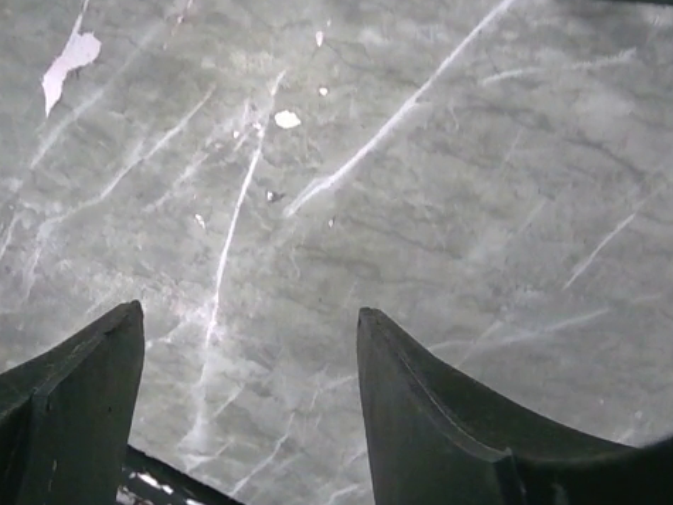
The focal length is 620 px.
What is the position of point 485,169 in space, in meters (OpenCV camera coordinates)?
(0.048, -0.027, 0.205)

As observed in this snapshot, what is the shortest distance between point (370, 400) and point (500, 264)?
98mm

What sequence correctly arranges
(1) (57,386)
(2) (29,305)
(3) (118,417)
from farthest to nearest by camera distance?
(2) (29,305) > (3) (118,417) > (1) (57,386)

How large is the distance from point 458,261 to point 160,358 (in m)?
0.111

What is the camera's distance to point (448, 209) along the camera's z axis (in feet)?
0.680

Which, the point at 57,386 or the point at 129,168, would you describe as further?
the point at 129,168

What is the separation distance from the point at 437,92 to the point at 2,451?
17.1cm

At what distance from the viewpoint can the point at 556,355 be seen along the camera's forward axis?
0.210 metres

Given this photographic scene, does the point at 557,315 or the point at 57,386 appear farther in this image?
the point at 557,315

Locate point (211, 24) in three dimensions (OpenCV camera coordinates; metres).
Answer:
(-0.043, -0.078, 0.207)

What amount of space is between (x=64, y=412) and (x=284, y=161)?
0.136m

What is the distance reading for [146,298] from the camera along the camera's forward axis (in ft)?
0.721

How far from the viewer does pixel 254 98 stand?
0.685ft

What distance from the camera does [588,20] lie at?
0.198m

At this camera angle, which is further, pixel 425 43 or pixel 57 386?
pixel 425 43

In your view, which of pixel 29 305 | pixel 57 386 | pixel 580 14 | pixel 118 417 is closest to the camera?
pixel 57 386

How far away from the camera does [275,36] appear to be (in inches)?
8.11

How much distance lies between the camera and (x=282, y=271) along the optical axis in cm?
21.4

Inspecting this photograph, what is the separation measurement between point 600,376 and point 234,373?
0.122 m

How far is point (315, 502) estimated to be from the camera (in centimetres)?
22.2

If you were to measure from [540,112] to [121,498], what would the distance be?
20.3cm

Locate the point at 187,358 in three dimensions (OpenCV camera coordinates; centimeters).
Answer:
(-5.5, 3.9, 22.1)

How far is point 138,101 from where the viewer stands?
0.212 metres
